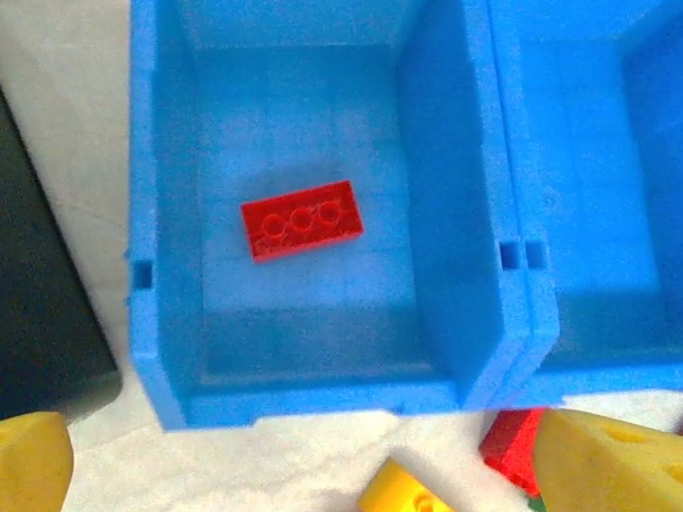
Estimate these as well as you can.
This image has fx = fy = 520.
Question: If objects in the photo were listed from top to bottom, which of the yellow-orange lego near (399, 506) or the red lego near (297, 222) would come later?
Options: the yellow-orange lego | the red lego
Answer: the yellow-orange lego

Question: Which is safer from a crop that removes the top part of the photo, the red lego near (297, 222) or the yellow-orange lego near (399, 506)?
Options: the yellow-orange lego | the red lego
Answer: the yellow-orange lego

